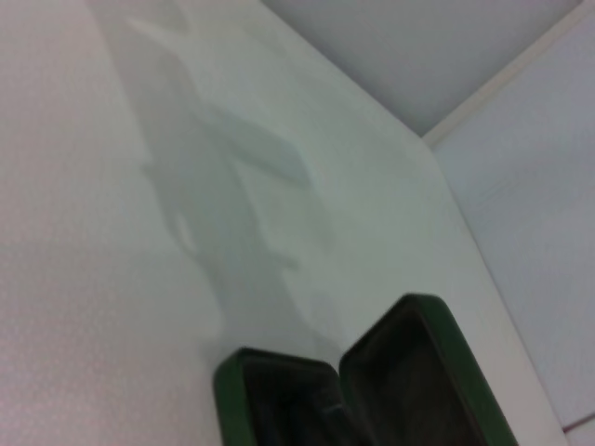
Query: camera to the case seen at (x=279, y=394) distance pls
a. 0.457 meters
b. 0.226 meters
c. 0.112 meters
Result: b.
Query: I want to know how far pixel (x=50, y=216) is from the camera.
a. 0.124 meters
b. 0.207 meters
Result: b.
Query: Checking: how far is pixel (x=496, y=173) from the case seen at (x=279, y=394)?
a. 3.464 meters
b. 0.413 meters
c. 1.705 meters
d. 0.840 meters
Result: b.
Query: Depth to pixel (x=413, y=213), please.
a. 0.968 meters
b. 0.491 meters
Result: b.
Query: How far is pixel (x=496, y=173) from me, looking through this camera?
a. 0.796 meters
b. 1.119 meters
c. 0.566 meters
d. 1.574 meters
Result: c.
